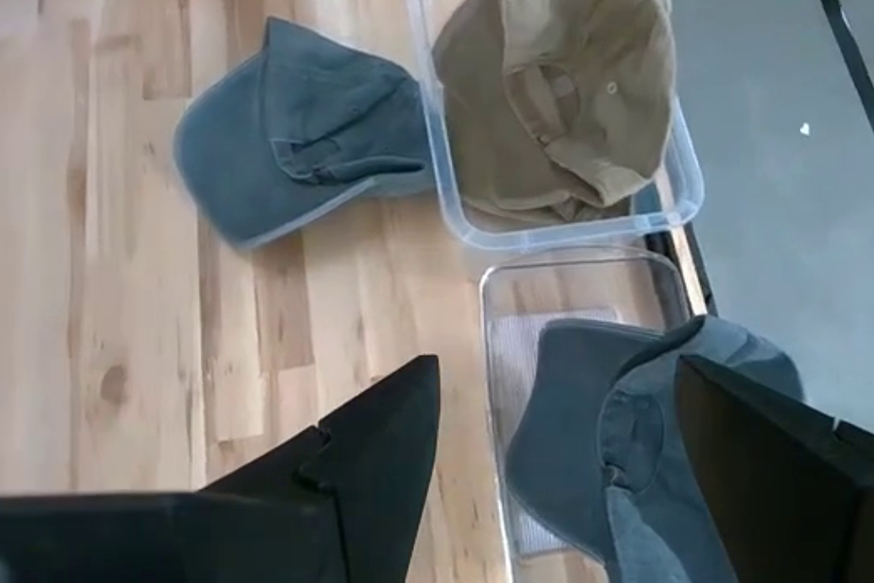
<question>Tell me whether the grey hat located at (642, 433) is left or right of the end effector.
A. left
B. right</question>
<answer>B</answer>
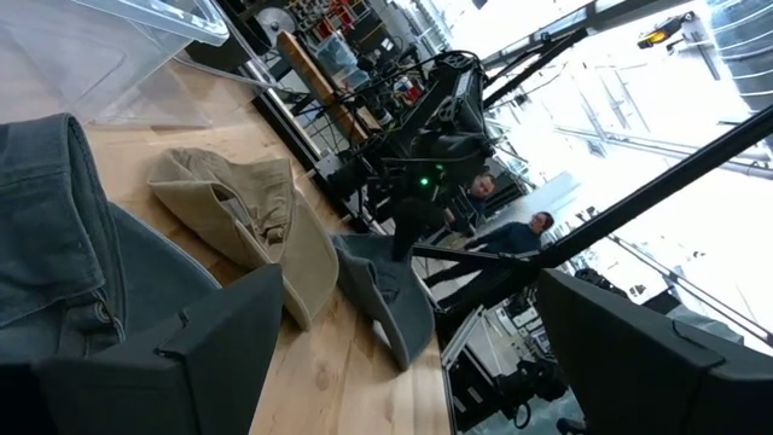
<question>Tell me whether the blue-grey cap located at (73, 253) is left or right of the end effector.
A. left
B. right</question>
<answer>A</answer>
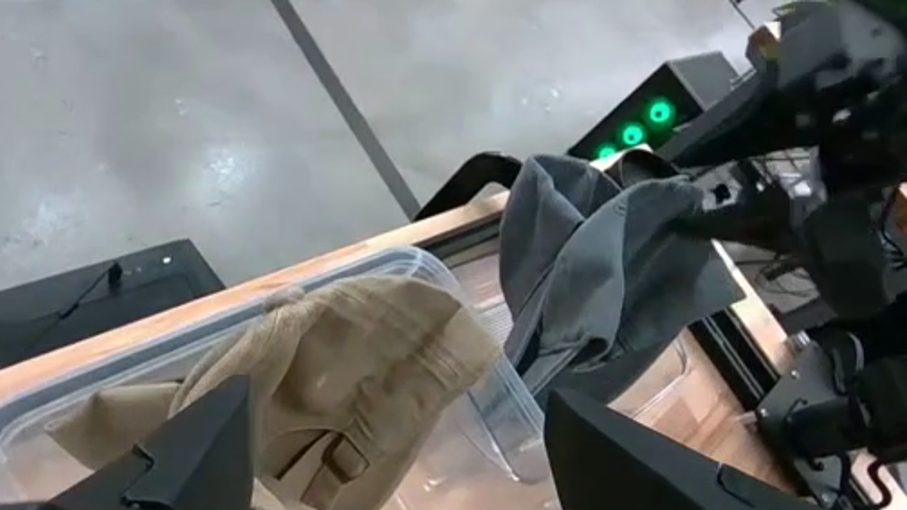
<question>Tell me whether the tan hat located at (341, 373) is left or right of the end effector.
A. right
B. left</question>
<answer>B</answer>
